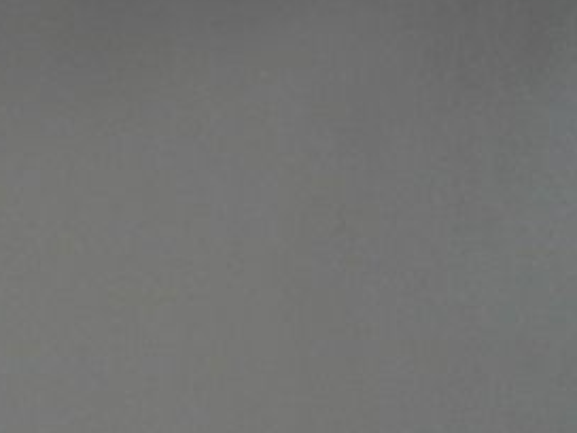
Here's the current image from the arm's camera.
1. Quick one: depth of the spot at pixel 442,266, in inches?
Approx. 14.6 in
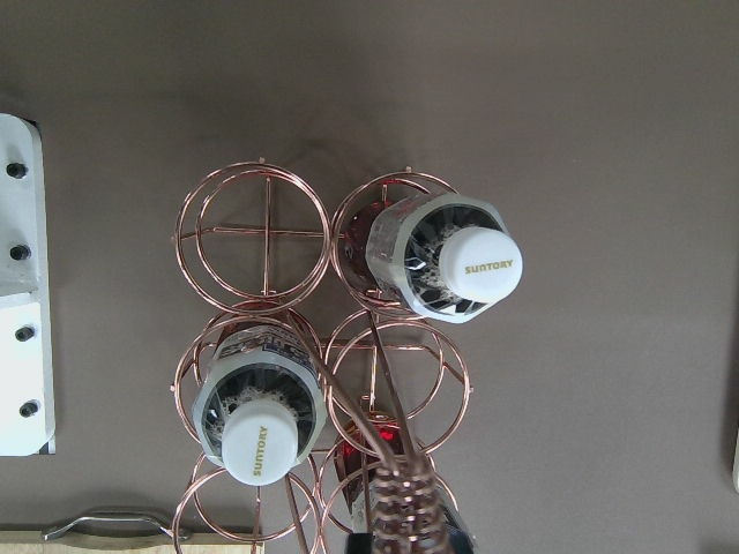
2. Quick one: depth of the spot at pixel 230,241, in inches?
Approx. 16.4 in
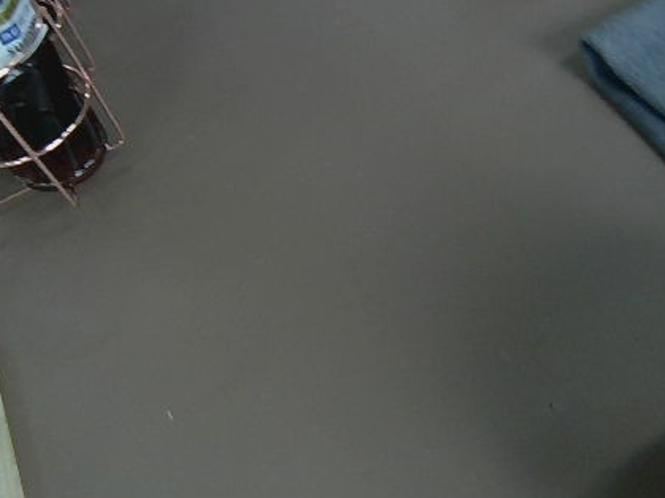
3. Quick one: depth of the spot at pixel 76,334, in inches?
Approx. 17.7 in
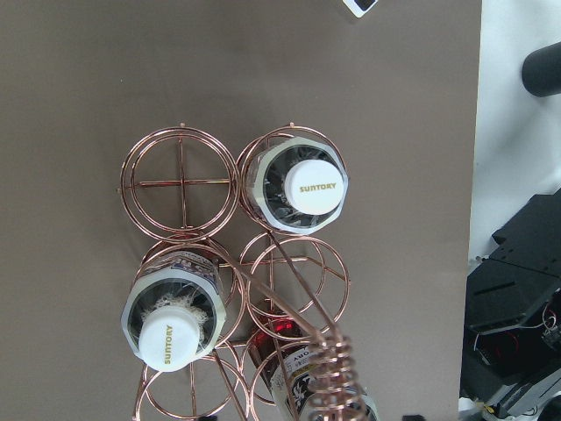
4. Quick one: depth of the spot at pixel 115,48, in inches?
Approx. 15.2 in
